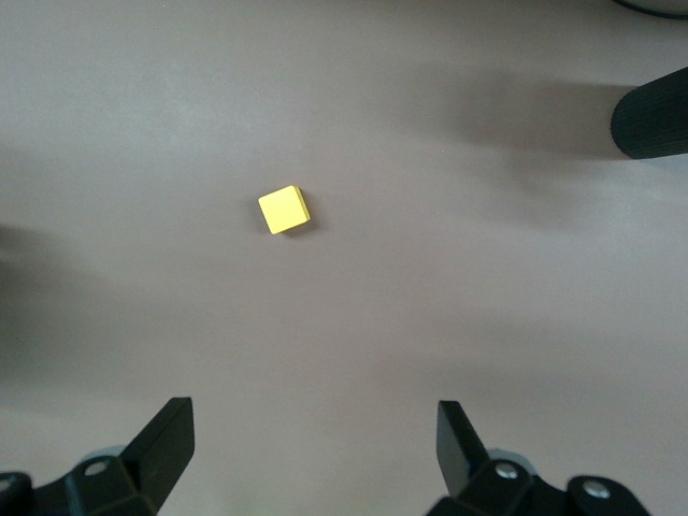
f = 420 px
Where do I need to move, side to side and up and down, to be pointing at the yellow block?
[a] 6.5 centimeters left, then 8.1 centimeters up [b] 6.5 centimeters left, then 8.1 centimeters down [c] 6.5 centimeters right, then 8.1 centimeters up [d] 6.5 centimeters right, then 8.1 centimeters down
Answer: a
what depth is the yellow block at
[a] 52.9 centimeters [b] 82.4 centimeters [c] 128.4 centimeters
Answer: a
